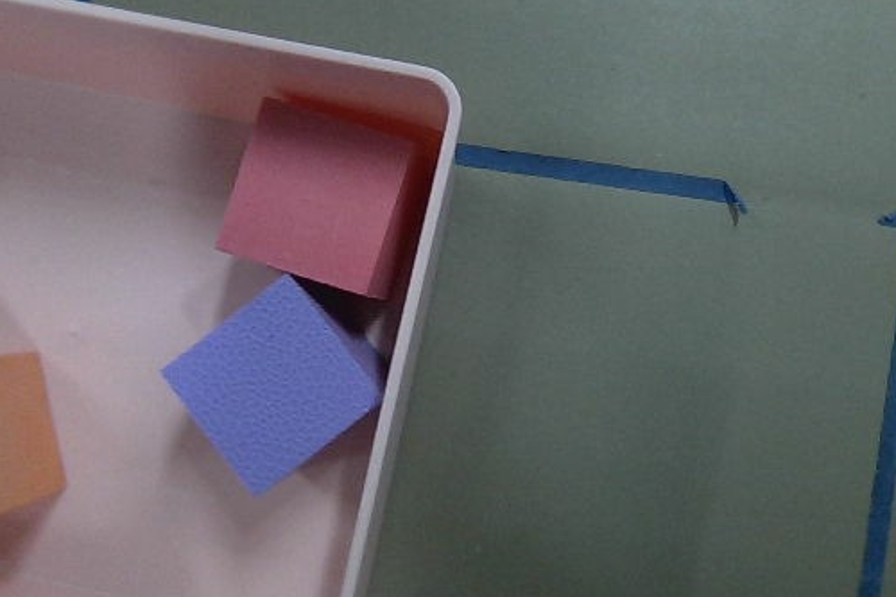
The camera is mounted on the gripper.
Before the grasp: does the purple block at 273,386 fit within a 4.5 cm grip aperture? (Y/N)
N
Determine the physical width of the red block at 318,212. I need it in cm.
I'd estimate 6.7 cm.
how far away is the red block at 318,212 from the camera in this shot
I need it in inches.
Looks like 12.4 in.
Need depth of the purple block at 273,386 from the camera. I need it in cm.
The purple block at 273,386 sits about 31.1 cm away.
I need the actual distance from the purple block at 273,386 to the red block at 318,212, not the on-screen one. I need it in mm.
Straight line: 68 mm.
